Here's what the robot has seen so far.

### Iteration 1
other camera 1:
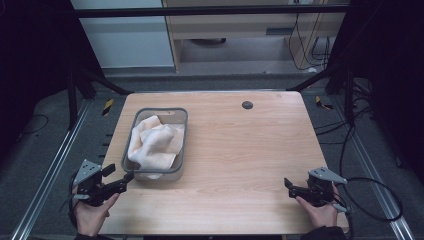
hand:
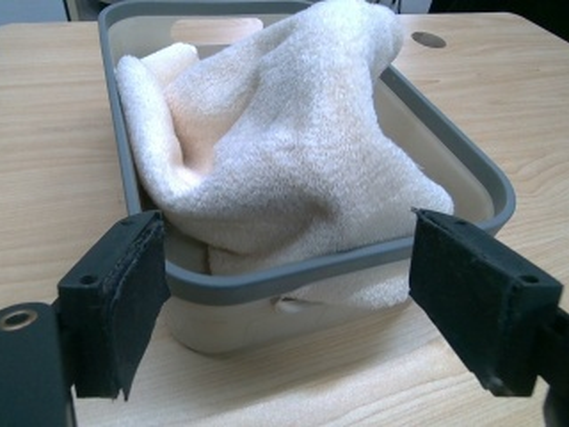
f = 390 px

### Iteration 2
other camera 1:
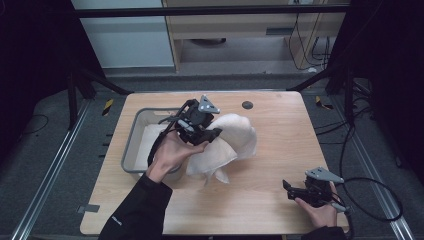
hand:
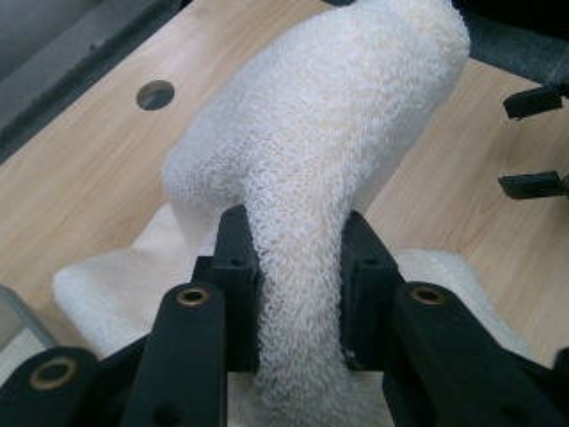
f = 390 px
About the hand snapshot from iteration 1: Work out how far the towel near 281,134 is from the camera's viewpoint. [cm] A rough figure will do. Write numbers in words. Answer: Fifteen centimetres
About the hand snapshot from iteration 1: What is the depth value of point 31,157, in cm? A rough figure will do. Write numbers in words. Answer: Twenty-eight centimetres
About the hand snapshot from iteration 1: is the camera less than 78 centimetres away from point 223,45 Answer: Yep
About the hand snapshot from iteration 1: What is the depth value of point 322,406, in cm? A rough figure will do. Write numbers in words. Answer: Twenty-one centimetres
